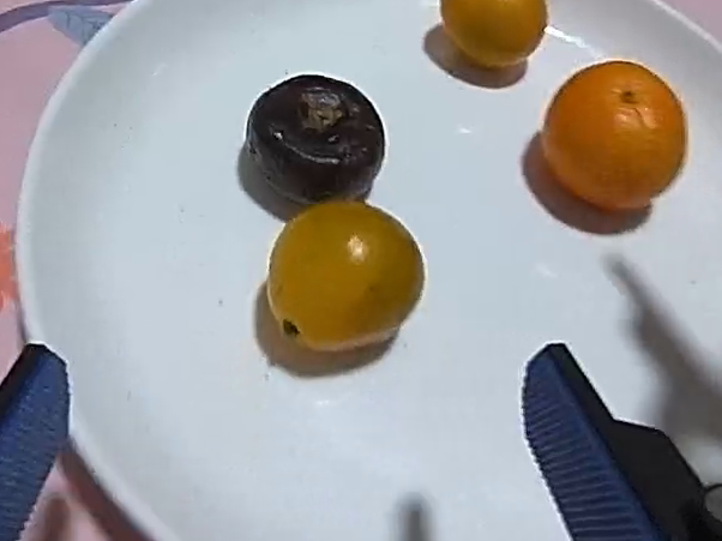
Input: Considering only width, is the yellow fruit at column 348, row 269 too wide to pass between fingers opened to 2 centimetres? (Y/N)
Output: Y
Input: To put the white plate at column 367, row 508 at the dark fruit at column 314, row 133, which way in the frame must it move? Answer with up or down.
Output: Up
Input: What vertical direction in the picture is the yellow fruit at column 348, row 269 from the dark fruit at column 314, row 133, up or down?
Output: Down
